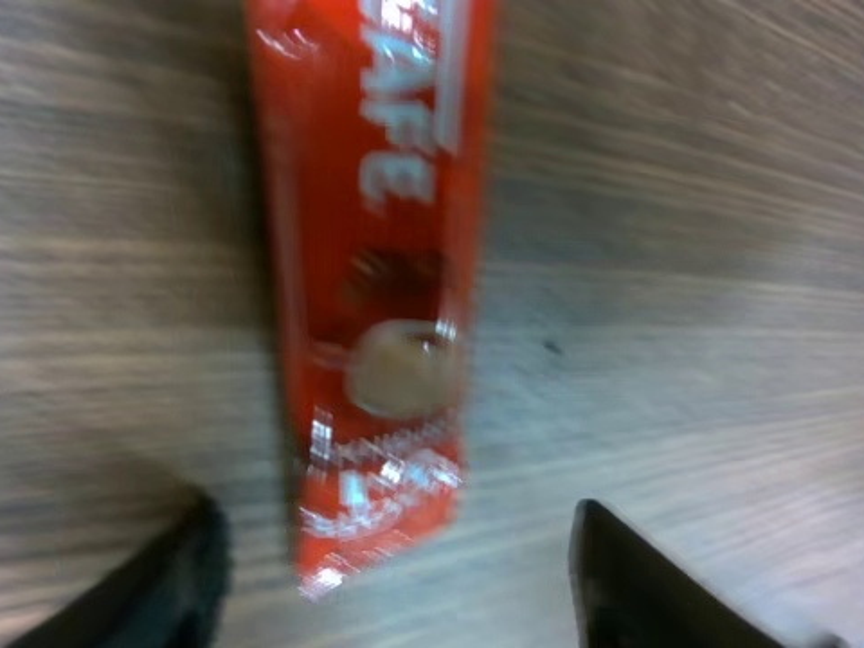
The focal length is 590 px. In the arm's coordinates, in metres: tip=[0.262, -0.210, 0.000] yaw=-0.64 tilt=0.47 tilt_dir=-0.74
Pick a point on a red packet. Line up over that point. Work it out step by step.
Red packet: pixel (373, 65)
Spot straight below the gripper: (384, 515)
Error right in the picture ~ -0.003 m
Error up in the picture ~ 0.070 m
Picture right, in the arm's axes = (cos(yaw), sin(yaw)) = (cos(-0.64), sin(-0.64)) = (0.802, -0.597)
Picture up, in the arm's axes = (-sin(yaw), cos(yaw)) = (0.597, 0.802)
Move = error right * picture right + error up * picture up = -0.003 * (0.802, -0.597) + 0.070 * (0.597, 0.802) = (0.039, 0.058) m
Target = tip + move = (0.262, -0.210) + (0.039, 0.058) = (0.301, -0.152) m
Distance to move = sqrt(0.039**2 + 0.058**2) = 0.070 m
Lined up to begin with (within 0.02 m)? 0.070 >= 0.02, so no
